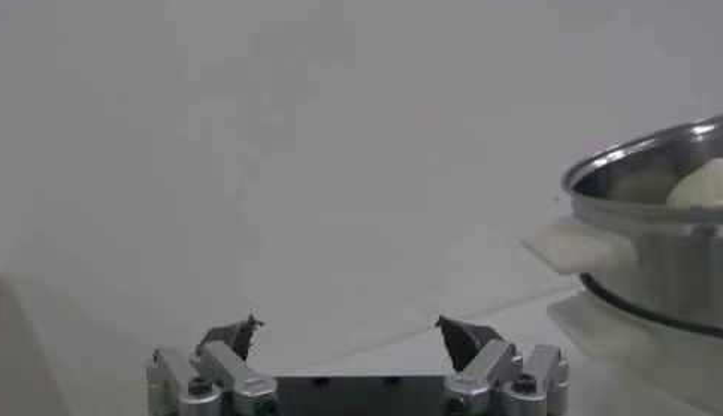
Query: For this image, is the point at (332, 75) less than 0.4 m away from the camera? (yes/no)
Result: No.
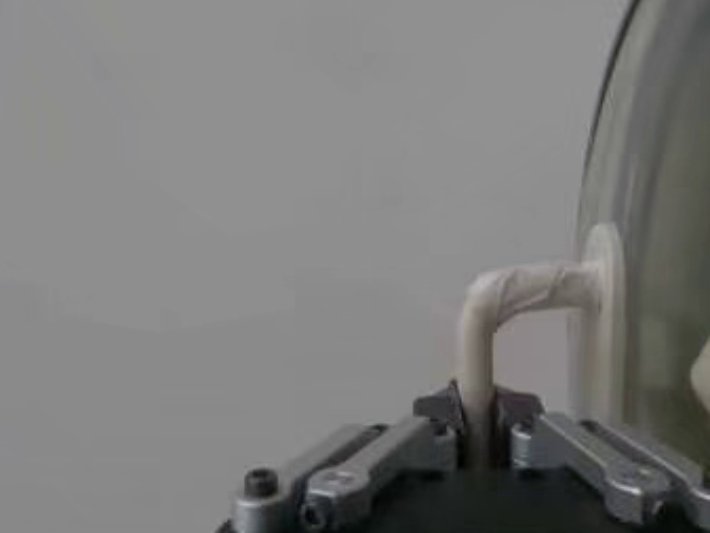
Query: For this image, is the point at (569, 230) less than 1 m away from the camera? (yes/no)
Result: Yes.
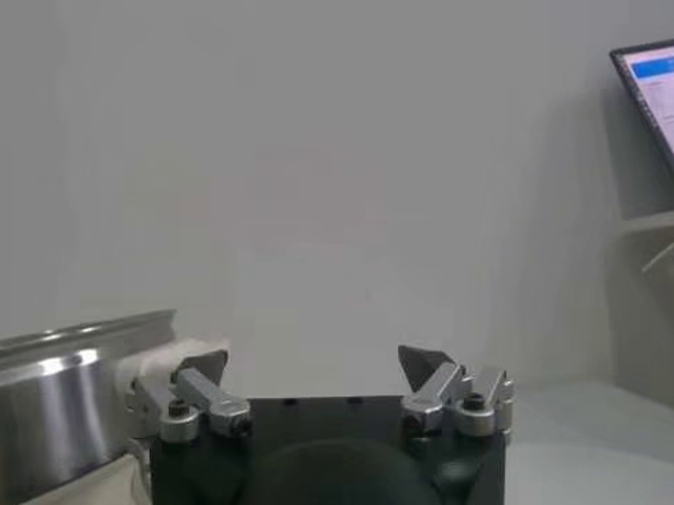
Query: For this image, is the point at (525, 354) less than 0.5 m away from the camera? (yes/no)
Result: No.
